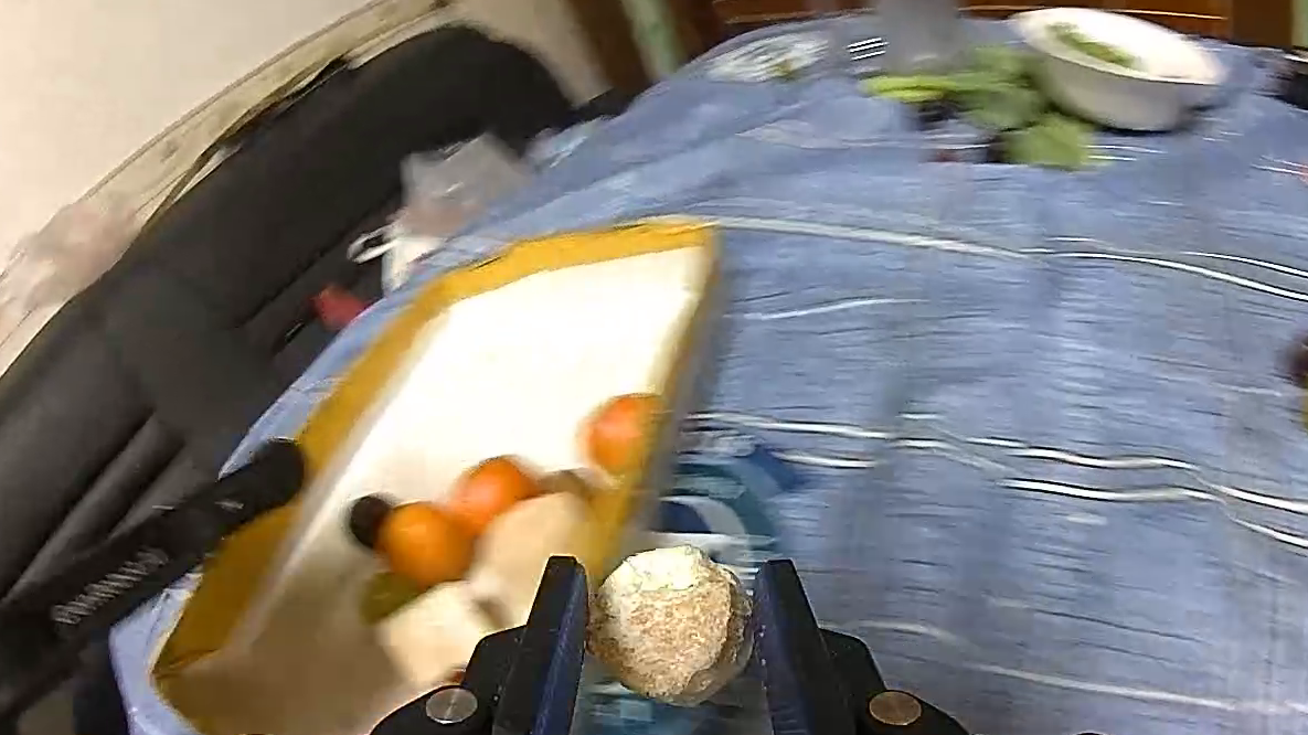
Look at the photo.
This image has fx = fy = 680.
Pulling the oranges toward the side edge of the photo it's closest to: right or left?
Left
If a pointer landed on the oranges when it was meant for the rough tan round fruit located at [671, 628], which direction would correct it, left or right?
Right
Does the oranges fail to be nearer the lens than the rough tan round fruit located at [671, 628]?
Yes
